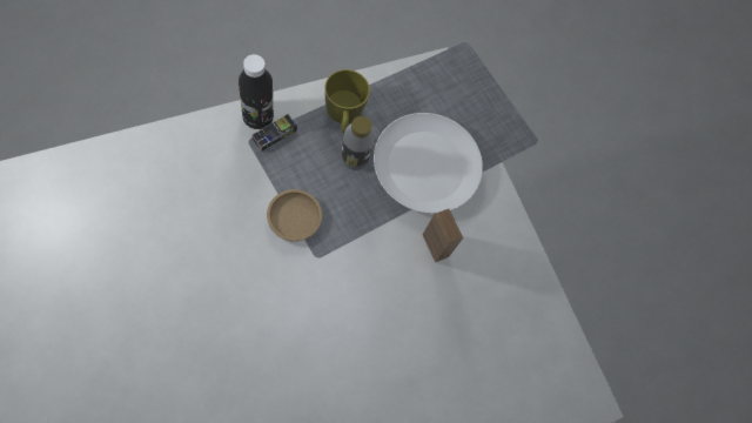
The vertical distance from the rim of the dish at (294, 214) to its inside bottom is 12 mm.
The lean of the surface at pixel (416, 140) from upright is 90°.
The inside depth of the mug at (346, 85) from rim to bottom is 53 mm.
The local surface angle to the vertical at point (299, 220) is 90°.
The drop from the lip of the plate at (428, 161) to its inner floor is 18 mm.
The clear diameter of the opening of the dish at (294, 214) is 75 mm.
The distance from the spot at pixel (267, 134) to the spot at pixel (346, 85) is 160 mm.
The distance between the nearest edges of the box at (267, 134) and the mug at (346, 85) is 58 mm.
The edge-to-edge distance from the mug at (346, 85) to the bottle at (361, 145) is 9 mm.
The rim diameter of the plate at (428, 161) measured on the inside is 178 mm.
